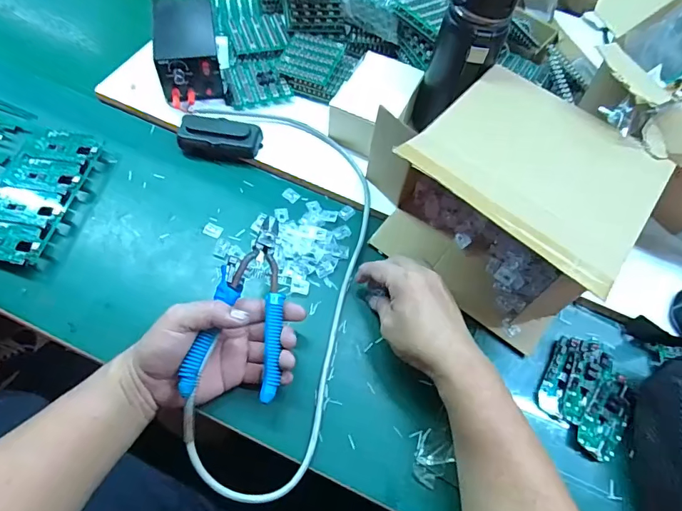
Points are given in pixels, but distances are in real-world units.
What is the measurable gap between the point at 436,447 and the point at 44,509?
1.126ft

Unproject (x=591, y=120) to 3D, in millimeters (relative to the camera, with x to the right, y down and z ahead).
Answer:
(281, -151, 495)

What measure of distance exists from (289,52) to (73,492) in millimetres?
591

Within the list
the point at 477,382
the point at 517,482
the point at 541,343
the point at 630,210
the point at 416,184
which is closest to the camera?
the point at 517,482

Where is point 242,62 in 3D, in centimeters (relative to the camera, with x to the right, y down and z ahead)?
(-14.7, -28.7, 65.5)

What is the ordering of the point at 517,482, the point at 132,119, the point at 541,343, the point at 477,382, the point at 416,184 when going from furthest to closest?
the point at 132,119
the point at 416,184
the point at 541,343
the point at 477,382
the point at 517,482

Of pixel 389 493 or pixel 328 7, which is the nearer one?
pixel 389 493

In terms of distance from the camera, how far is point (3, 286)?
1.608 feet

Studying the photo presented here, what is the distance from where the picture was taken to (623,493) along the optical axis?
1.399 ft

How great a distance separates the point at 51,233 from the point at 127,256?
0.087 metres

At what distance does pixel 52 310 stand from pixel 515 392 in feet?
1.677

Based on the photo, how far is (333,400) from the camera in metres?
0.453

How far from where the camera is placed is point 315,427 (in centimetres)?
43.7

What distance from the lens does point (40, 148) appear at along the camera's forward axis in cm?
56.8

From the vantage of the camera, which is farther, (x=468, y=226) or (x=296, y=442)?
(x=468, y=226)

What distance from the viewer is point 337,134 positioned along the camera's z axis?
595 mm

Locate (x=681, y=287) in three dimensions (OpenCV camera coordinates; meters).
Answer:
(0.415, 0.039, 0.535)

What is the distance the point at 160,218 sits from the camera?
54.7 cm

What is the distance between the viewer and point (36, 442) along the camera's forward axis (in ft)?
1.153

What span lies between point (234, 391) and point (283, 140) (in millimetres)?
333

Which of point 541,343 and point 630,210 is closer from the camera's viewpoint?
point 630,210

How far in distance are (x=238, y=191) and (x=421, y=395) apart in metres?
0.334

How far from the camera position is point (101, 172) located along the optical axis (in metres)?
0.570
